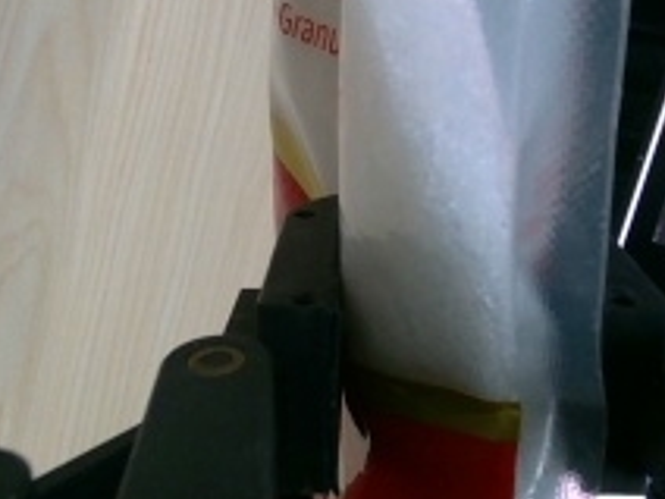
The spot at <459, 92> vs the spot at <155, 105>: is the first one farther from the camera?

No

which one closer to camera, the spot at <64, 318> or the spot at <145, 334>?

The spot at <64, 318>

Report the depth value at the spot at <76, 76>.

27.6 cm

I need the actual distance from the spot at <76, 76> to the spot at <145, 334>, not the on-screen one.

15.6 cm

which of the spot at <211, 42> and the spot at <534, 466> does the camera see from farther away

The spot at <211, 42>

